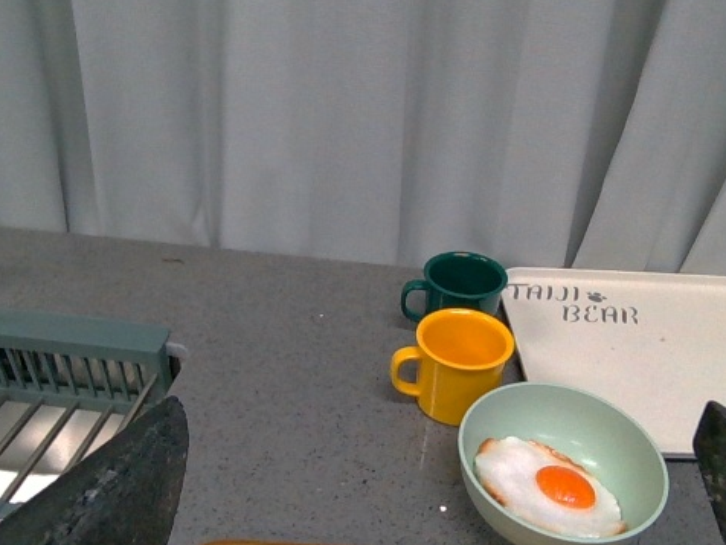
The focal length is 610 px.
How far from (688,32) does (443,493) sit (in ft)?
1.465

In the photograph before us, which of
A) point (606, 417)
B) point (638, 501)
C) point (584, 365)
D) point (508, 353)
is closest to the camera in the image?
point (638, 501)

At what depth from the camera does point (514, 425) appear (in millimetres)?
442

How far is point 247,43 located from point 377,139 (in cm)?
15.5

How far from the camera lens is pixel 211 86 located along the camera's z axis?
0.639m

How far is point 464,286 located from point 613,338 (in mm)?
160

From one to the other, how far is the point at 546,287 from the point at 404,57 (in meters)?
0.282

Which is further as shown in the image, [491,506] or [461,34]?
[461,34]

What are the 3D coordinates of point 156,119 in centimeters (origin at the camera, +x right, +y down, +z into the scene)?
(-21.5, -15.8, 65.0)

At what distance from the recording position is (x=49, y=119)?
27.18 inches

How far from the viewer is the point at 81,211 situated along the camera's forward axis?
745mm

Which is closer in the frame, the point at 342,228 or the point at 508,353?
the point at 508,353

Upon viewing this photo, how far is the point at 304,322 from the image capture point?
603 mm

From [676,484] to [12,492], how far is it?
510 mm

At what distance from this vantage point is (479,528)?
39.7cm

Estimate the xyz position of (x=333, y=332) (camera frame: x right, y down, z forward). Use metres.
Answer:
(-0.029, 0.058, 0.591)

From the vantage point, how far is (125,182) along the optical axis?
0.695m

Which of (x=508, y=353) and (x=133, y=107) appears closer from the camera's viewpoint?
(x=508, y=353)

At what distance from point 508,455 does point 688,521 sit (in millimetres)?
135

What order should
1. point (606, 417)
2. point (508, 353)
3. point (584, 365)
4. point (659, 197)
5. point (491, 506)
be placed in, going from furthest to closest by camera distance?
point (659, 197) → point (584, 365) → point (508, 353) → point (606, 417) → point (491, 506)

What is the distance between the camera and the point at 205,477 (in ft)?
1.411

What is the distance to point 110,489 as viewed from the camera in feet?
0.244

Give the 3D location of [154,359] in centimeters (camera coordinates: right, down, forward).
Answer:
(-18.9, 7.9, 55.3)
